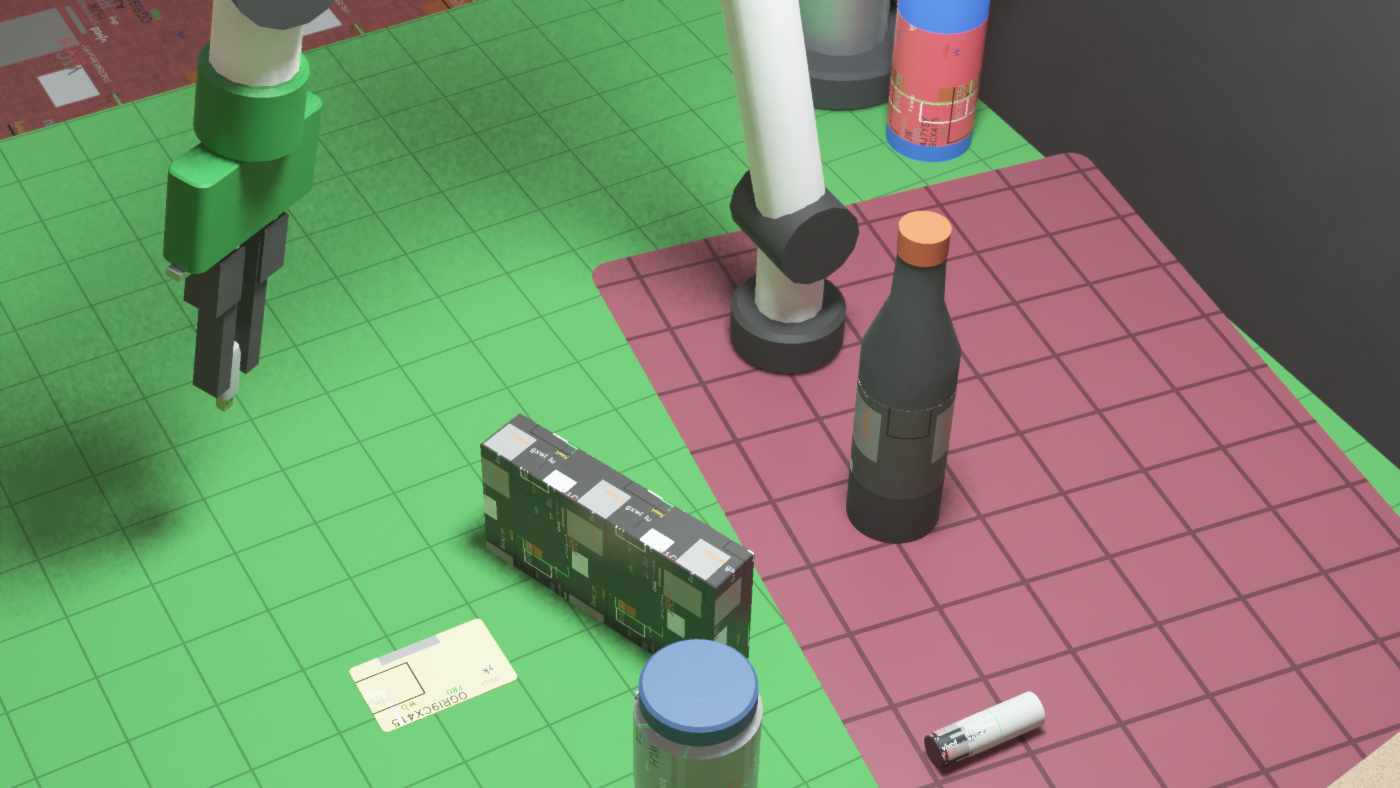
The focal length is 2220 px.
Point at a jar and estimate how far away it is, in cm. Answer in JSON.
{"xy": [697, 718], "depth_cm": 111.0}
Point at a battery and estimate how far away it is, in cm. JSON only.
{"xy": [984, 730], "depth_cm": 126.7}
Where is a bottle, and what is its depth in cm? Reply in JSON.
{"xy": [906, 393], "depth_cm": 131.1}
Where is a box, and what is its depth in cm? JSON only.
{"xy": [611, 543], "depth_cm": 129.0}
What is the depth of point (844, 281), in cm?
158.6
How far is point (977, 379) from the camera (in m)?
1.513
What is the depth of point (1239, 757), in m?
1.281
